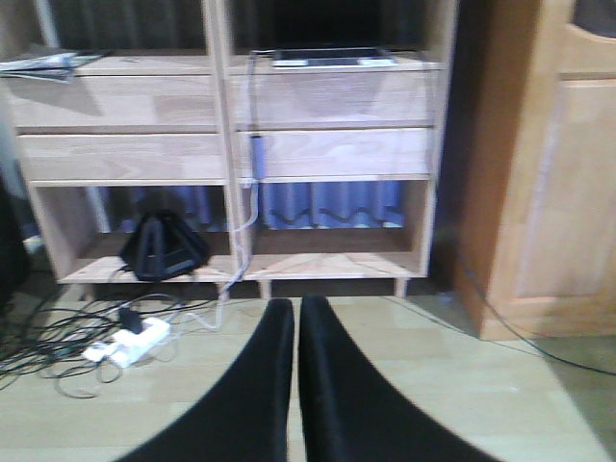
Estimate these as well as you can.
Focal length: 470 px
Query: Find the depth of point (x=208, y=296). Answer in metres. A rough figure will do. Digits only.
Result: 1.6
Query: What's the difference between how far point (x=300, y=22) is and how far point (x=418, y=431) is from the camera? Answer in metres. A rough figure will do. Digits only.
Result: 1.3
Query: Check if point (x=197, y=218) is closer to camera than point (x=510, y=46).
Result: no
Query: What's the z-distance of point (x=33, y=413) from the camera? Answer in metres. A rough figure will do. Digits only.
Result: 1.2
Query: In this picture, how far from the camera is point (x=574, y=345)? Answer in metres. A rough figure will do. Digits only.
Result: 1.4
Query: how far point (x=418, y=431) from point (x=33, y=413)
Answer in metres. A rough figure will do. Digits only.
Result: 1.4
